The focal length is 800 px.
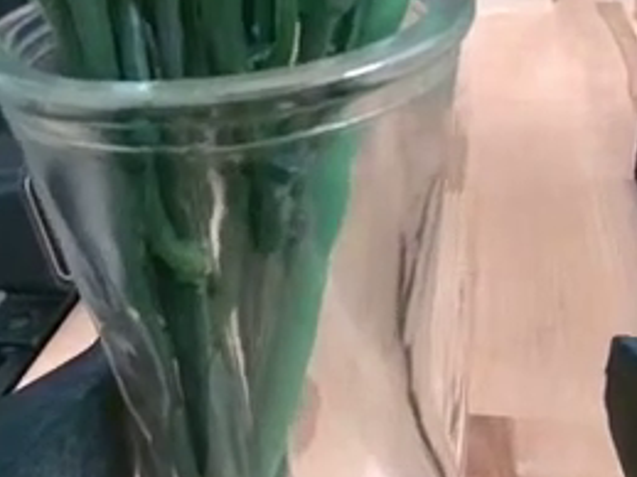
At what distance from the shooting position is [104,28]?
72 millimetres

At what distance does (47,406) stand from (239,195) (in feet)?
0.099

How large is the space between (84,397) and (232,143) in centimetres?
3.3

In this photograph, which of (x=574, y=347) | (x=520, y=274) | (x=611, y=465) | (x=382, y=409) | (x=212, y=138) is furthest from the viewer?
(x=520, y=274)

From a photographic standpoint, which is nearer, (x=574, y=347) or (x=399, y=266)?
(x=399, y=266)

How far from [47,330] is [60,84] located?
0.212m

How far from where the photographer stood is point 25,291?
270 millimetres

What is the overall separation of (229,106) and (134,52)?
1.2 centimetres

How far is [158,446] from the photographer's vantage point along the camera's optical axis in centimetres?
9.0

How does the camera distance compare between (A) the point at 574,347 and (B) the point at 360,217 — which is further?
(A) the point at 574,347

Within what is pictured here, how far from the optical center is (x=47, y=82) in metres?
0.072

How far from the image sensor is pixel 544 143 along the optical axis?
0.359 meters

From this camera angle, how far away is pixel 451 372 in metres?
0.236

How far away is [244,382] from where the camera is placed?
0.084 m

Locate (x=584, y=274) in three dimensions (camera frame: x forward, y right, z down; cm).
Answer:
(27.3, 9.1, 1.2)

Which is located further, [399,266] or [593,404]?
[593,404]

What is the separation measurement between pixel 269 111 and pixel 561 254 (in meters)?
0.233

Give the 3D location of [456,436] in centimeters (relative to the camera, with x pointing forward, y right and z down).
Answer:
(21.2, 3.7, 5.3)

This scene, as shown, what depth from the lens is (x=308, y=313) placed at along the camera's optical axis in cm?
8.3

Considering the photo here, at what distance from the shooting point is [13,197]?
0.252 m

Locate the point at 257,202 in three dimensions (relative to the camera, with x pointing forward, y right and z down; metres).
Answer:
(0.075, -0.006, -0.003)

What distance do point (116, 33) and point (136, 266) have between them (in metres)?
0.023

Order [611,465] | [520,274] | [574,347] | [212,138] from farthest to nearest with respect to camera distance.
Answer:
[520,274] > [574,347] > [611,465] > [212,138]
